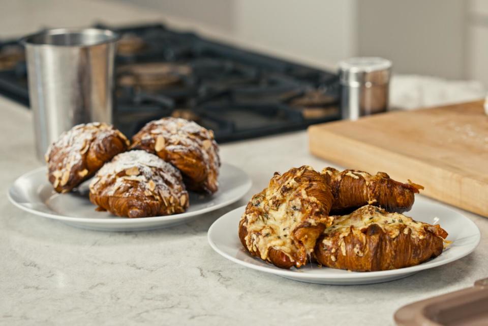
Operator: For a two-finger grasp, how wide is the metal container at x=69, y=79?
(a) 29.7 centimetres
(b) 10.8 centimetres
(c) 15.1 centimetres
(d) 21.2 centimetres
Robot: b
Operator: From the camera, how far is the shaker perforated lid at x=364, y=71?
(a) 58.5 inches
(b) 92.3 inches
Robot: a
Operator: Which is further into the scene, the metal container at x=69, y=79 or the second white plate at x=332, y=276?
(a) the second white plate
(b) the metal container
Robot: b
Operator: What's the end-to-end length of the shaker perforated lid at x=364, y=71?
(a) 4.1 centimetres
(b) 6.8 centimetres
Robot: b
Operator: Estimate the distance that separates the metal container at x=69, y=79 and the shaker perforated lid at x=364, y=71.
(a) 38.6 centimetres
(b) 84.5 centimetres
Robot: a
